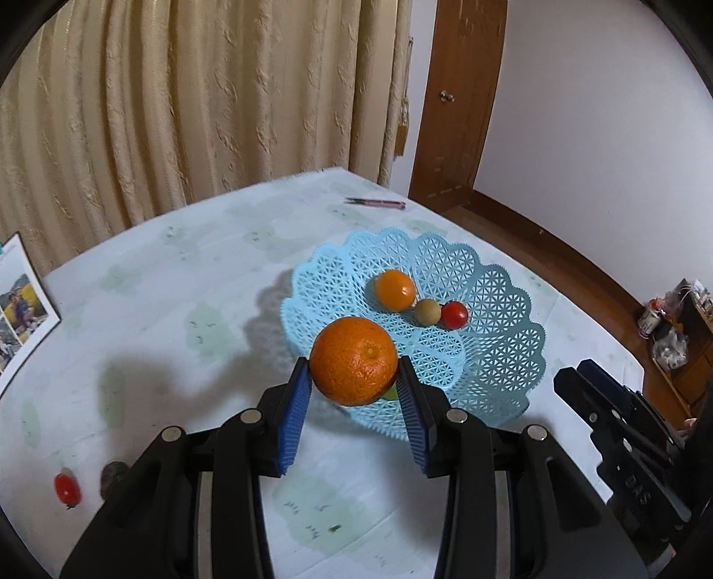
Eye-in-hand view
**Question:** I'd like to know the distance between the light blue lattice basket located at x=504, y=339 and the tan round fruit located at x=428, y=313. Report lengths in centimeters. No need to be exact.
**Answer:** 8

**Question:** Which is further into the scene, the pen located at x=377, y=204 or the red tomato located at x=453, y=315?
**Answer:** pen

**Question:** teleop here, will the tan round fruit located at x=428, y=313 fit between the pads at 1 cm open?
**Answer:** no

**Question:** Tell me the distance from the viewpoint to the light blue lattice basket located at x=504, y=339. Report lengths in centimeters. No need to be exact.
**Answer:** 22

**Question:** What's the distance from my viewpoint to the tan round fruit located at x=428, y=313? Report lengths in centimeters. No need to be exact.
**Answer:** 24

